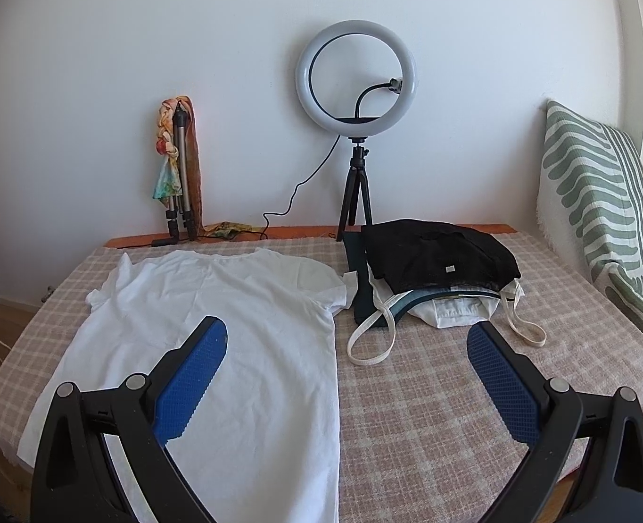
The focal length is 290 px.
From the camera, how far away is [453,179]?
2.184ft

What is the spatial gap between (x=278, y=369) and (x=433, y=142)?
0.588 m

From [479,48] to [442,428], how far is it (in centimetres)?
76.9

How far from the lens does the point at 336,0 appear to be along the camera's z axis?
435mm

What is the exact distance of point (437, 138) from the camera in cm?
60.9

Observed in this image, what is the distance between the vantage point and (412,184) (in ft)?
2.191

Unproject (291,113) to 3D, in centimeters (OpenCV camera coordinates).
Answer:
(-6.9, -31.3, 56.7)

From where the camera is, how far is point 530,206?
71.8cm

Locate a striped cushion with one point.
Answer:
(602, 204)

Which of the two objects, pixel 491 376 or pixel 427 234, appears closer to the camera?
pixel 491 376

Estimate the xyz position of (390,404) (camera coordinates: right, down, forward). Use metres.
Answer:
(0.071, 0.156, 0.285)

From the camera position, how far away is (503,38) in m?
0.466

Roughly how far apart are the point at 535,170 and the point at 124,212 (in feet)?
3.813

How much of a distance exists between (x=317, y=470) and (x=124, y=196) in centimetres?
73.9

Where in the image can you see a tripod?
(357, 164)

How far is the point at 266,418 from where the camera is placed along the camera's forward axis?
269 millimetres

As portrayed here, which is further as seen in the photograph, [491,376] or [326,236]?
[326,236]

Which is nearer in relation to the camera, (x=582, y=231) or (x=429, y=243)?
(x=429, y=243)

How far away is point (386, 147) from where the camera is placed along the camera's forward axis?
24.32 inches
